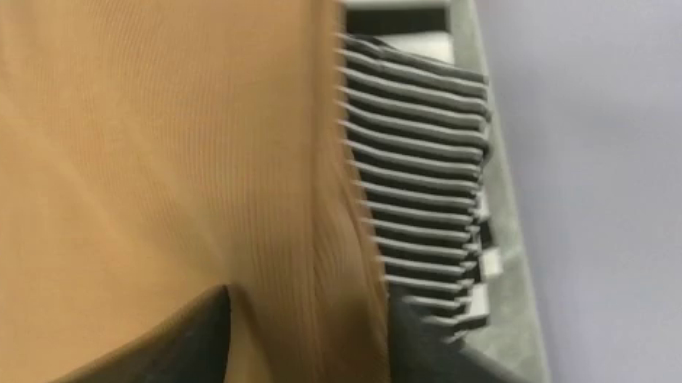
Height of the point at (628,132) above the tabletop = 0.08 meters
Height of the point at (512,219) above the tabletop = 0.00 meters
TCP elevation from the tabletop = 0.17 meters
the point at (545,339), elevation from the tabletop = 0.00 meters
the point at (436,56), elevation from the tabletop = 0.02 meters
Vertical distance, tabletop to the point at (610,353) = 0.04 meters
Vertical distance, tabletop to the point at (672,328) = 0.09 meters
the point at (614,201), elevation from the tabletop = 0.06 meters
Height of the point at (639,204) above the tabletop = 0.08 meters
